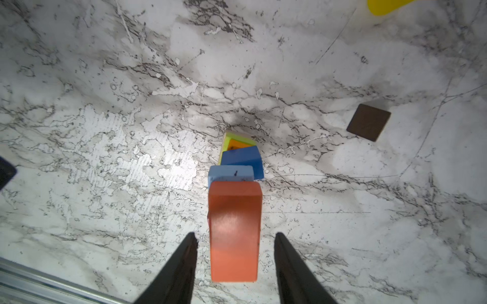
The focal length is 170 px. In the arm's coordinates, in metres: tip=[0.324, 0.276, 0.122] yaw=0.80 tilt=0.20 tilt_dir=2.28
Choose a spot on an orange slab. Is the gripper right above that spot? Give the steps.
Orange slab: at (234, 197)
Going straight down, the gripper lands at: (234, 237)
Offset right in the image: about 0.000 m
Offset up in the image: about 0.025 m
Image right, in the arm's axes = (cos(yaw), sin(yaw)) = (cos(0.80), sin(0.80)) = (0.697, 0.717)
Image up, in the arm's axes = (-sin(yaw), cos(yaw)) = (-0.717, 0.697)
Move = offset right * image right + offset up * image up = 0.000 * (0.697, 0.717) + 0.025 * (-0.717, 0.697) = (-0.018, 0.017) m
Goal = tip + move = (0.324, 0.276) + (-0.018, 0.017) = (0.306, 0.293) m
Length of the move = sqrt((-0.018)^2 + 0.017^2) = 0.025 m
Lined up (within 0.02 m)? 0.025 >= 0.02, so no
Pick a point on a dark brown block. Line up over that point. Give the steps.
Dark brown block: at (369, 119)
Going straight down, the gripper lands at: (234, 237)
Offset right in the image: about 0.140 m
Offset up in the image: about 0.052 m
Image right, in the arm's axes = (cos(yaw), sin(yaw)) = (cos(0.80), sin(0.80)) = (0.697, 0.717)
Image up, in the arm's axes = (-sin(yaw), cos(yaw)) = (-0.717, 0.697)
Move = offset right * image right + offset up * image up = 0.140 * (0.697, 0.717) + 0.052 * (-0.717, 0.697) = (0.060, 0.137) m
Goal = tip + move = (0.324, 0.276) + (0.060, 0.137) = (0.384, 0.413) m
Length of the move = sqrt(0.060^2 + 0.137^2) = 0.150 m
Lined up before the move (within 0.02 m)? 0.150 >= 0.02, so no
